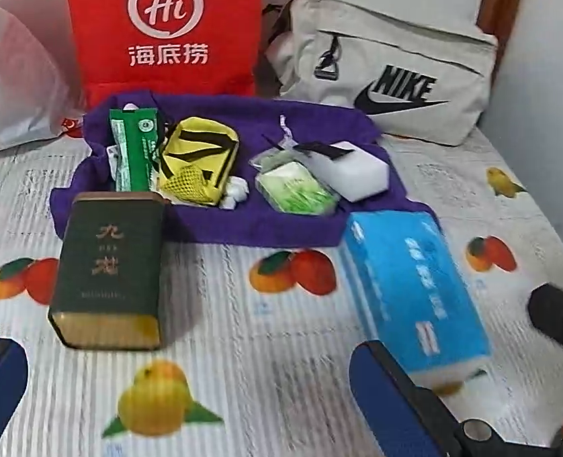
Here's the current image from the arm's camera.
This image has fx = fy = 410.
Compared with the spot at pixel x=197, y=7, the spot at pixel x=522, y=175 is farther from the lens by 11.6 inches.
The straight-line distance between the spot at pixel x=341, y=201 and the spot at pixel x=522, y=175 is 19.8 inches.
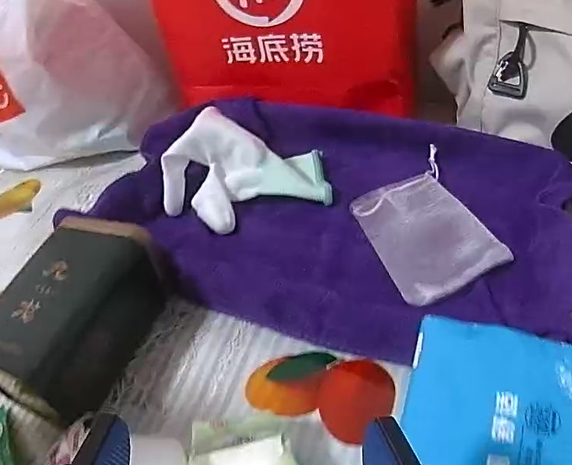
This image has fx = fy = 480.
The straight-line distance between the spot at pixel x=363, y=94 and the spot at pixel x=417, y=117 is 3.8 inches.
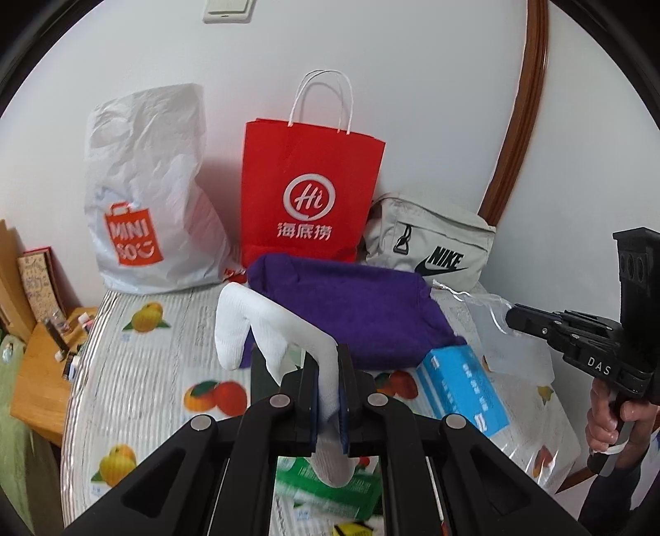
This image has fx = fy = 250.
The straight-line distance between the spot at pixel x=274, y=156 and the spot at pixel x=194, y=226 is 6.3 inches.
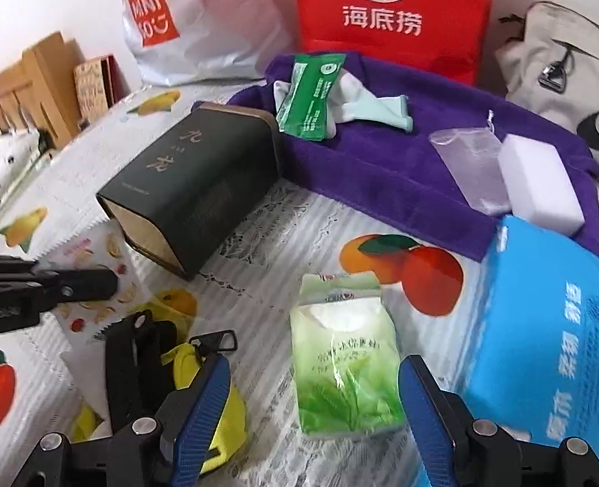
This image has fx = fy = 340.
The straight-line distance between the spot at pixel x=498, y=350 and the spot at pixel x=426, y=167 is 7.4 inches.
